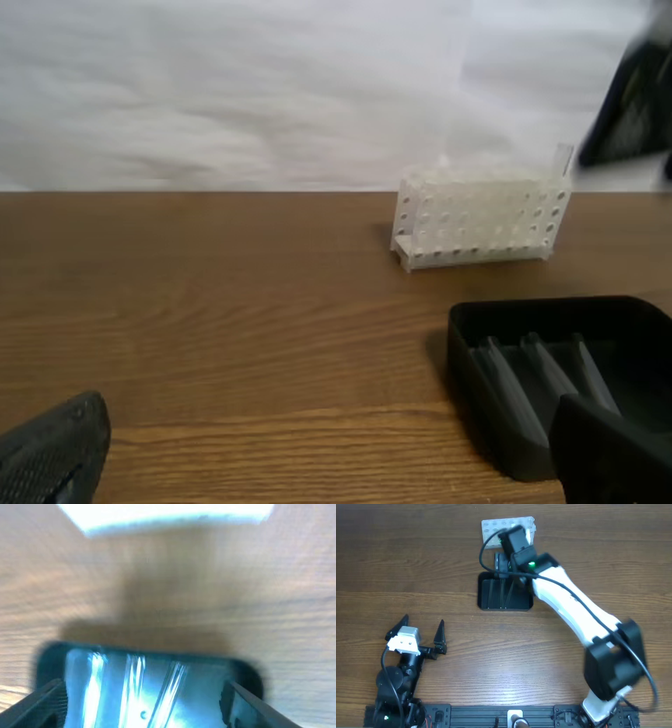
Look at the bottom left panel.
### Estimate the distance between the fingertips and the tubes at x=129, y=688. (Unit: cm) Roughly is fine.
11 cm

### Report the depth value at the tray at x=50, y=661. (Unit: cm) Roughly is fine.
20 cm

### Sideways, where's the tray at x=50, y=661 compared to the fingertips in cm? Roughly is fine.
left 9 cm

